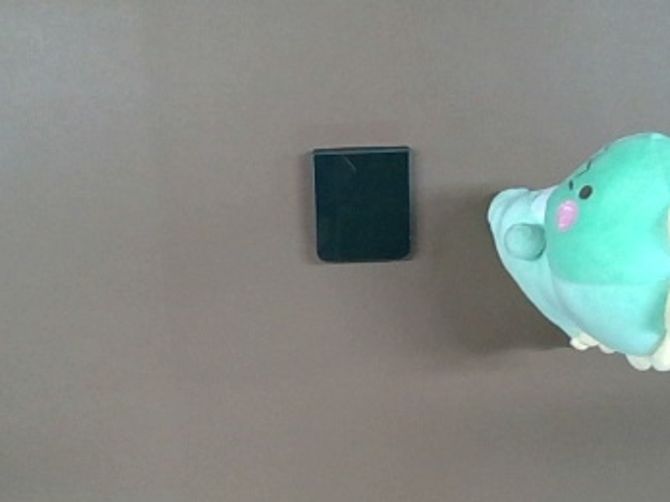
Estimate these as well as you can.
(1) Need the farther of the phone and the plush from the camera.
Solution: phone
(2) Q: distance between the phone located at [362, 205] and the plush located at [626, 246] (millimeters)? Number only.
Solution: 215
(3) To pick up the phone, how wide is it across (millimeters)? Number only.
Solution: 74
